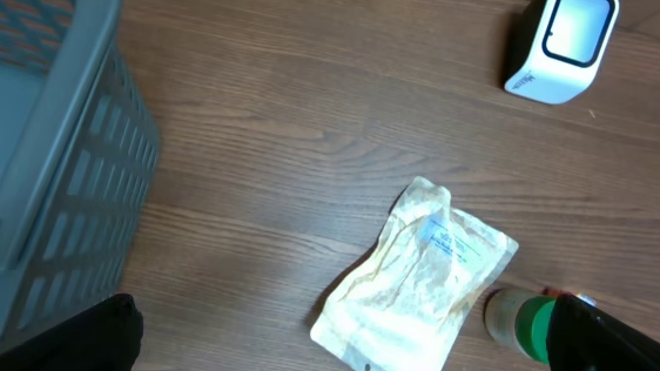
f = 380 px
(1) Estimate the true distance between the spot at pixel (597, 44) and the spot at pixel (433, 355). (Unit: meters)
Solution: Estimated: 0.405 m.
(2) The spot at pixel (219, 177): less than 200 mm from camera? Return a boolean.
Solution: false
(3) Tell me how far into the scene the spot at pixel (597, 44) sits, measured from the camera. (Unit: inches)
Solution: Estimated at 17.5 in.
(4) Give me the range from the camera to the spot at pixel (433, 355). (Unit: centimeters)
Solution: Approximately 41.4 cm.
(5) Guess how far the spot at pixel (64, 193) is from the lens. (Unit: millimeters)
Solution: Roughly 207 mm from the viewpoint.
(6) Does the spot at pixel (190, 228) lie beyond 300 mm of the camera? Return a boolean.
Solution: true
